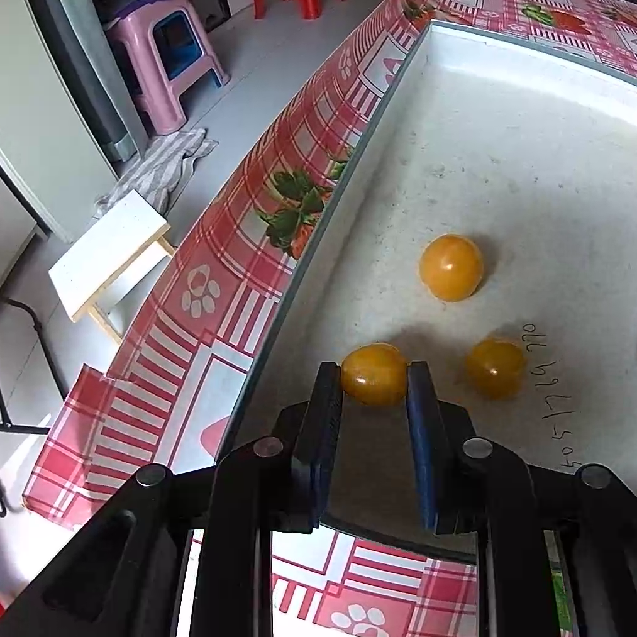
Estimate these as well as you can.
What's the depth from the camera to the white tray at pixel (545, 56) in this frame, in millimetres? Maybe 224 millimetres.
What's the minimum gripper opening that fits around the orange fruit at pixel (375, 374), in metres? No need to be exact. Approximately 0.02 metres.
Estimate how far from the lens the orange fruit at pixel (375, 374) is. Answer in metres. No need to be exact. It's about 0.11 metres away.
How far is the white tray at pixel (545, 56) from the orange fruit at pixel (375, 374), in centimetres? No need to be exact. About 25 centimetres apart.
